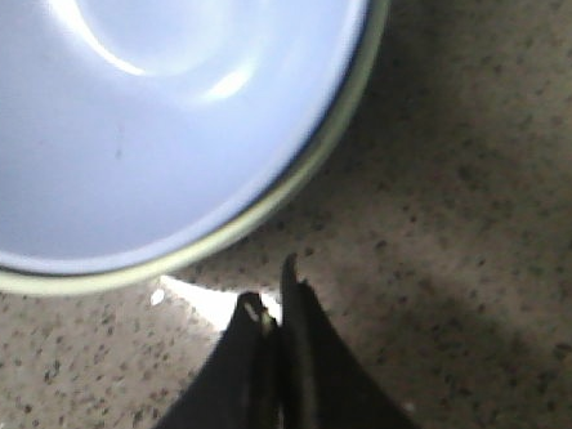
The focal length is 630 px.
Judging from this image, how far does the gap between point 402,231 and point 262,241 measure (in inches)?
1.46

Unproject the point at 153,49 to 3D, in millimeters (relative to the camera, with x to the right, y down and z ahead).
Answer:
(-36, -45, 168)

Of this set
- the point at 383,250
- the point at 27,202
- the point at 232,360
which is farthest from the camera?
the point at 383,250

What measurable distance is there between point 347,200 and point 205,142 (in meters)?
0.041

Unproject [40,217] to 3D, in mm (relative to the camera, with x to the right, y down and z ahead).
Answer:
(-53, 1, 137)

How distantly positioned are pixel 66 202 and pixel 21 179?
0.014m

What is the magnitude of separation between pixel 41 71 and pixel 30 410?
93 millimetres

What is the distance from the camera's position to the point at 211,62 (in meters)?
0.164

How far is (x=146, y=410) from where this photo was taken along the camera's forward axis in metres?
0.172

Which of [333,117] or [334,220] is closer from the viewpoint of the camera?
[333,117]

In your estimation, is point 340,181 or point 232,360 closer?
point 232,360

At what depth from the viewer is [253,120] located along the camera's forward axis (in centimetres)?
14.6

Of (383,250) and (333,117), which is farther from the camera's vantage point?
(383,250)

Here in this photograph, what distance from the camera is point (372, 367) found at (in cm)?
16.1

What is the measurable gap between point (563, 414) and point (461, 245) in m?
0.043

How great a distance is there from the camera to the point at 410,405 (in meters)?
0.158

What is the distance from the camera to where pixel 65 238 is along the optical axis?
0.131 m

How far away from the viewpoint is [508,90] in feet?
0.532

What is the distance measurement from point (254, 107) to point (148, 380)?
0.260ft

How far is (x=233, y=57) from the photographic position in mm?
162

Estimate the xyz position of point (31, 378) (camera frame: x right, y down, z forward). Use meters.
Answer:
(-0.071, 0.046, 0.181)

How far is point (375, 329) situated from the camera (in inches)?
6.36

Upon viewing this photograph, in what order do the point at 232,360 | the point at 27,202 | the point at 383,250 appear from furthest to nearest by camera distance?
the point at 383,250
the point at 27,202
the point at 232,360
